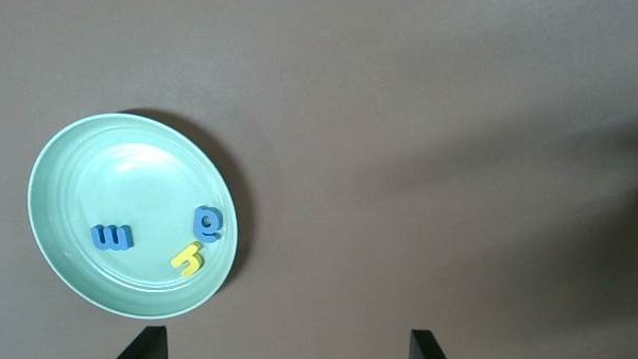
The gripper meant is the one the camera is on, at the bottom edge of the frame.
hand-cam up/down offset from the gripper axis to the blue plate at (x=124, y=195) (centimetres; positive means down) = -4
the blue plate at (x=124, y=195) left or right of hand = left
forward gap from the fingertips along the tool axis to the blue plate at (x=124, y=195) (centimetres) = 23
